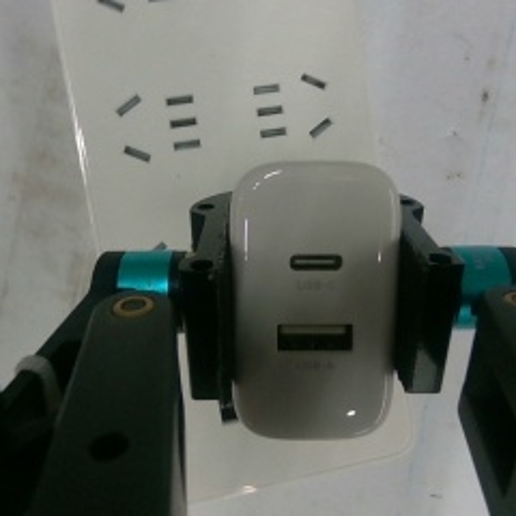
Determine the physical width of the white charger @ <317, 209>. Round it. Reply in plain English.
The white charger @ <317, 209> has a width of 0.03 m.
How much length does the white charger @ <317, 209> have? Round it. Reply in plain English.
The true length of the white charger @ <317, 209>, not its pixel size, is 0.06 m.
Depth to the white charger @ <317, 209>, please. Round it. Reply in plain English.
As far as I can tell, the white charger @ <317, 209> is 0.09 m from the camera.
